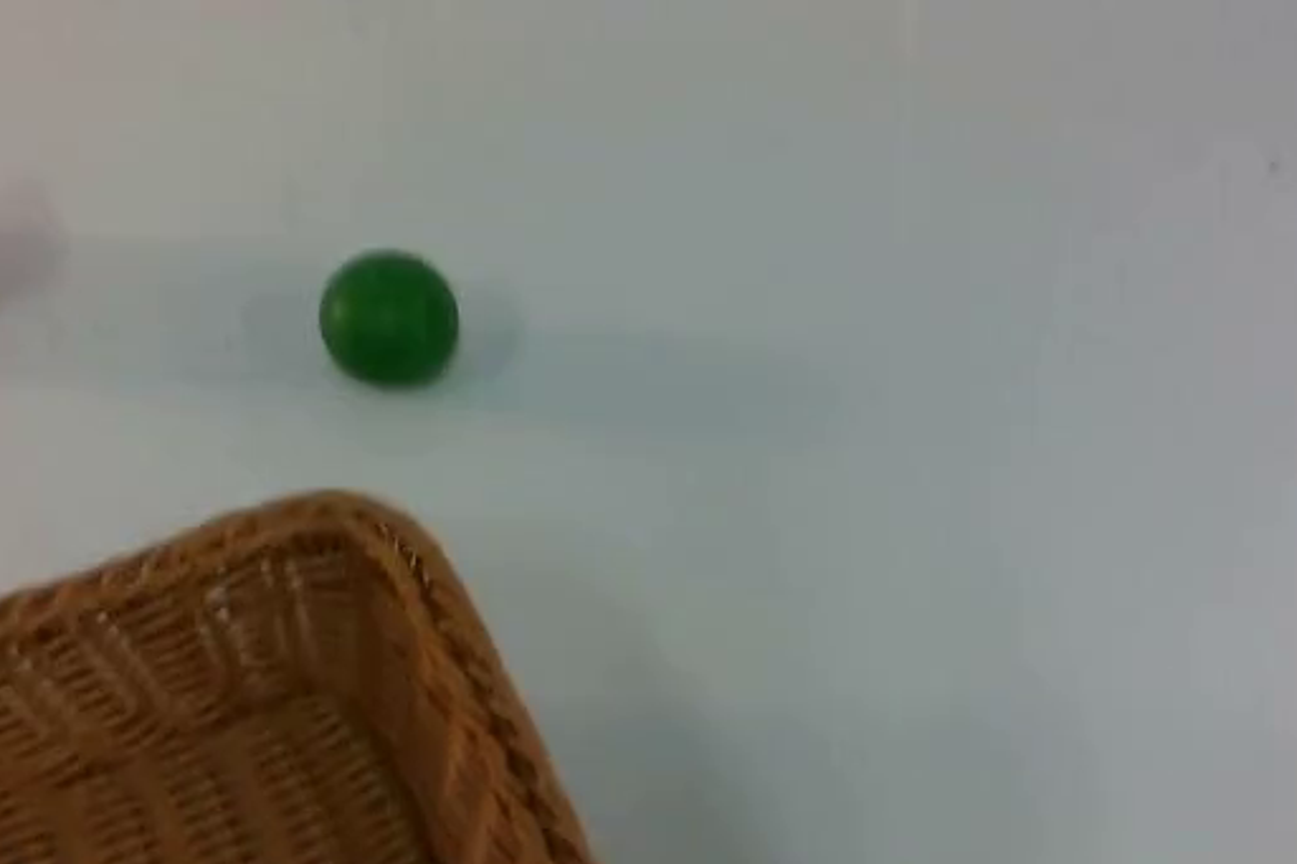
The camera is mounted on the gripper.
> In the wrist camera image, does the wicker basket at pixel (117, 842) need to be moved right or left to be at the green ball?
Right.
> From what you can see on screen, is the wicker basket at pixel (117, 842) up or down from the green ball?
Down.
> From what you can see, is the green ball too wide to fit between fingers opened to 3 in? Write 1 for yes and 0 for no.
0
